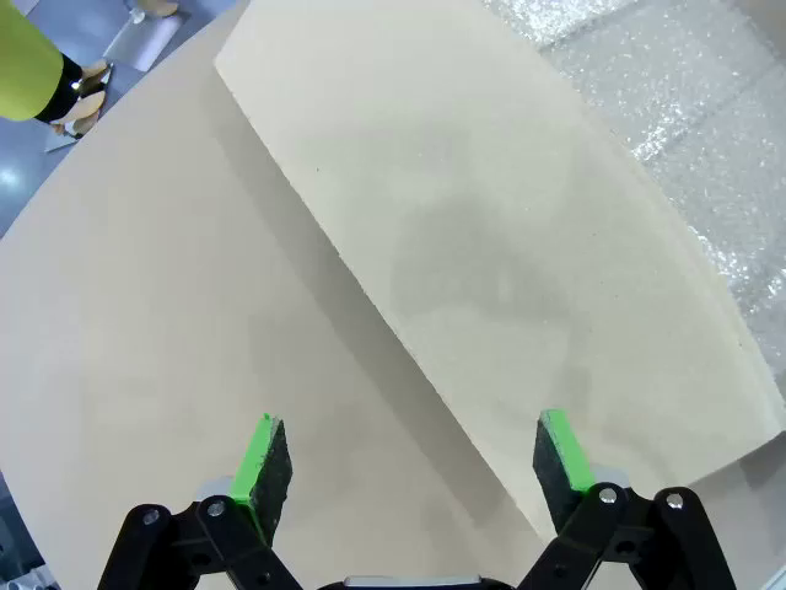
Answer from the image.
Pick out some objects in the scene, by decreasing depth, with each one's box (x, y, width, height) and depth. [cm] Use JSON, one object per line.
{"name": "clear bubble wrap", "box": [481, 0, 305, 377], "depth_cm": 22.1}
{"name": "white foam board", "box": [216, 0, 569, 536], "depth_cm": 17.0}

